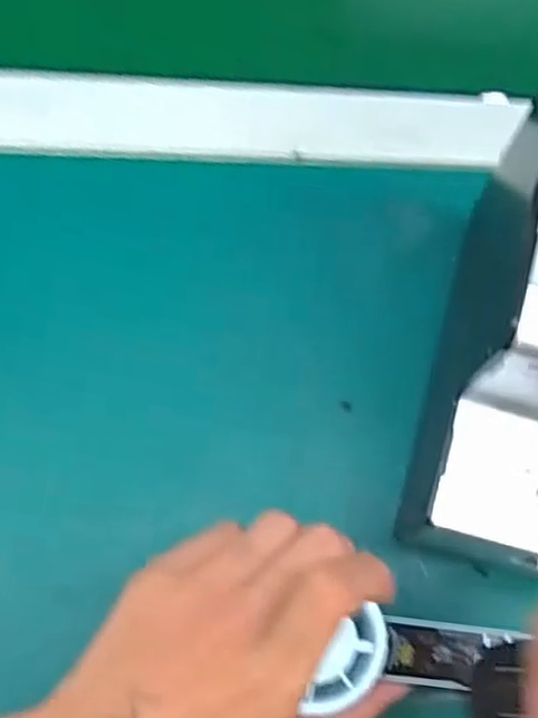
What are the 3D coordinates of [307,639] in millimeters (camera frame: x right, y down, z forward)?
(14, 98, 261)

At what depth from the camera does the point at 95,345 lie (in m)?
0.738

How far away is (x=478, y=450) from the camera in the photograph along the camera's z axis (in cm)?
30.9

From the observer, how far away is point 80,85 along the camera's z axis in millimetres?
442

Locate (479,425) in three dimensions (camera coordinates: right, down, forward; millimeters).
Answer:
(87, 28, 311)

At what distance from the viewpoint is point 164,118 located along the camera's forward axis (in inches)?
17.38

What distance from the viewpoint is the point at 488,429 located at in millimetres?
312

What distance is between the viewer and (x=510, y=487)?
0.307 metres

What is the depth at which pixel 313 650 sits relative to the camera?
262 mm

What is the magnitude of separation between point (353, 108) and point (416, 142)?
1.47 inches

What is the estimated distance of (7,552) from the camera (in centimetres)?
99.1

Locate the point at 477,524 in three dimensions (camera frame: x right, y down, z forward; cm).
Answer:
(8.3, 6.6, 29.7)

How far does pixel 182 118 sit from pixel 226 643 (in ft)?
0.931

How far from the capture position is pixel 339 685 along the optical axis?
0.297 m
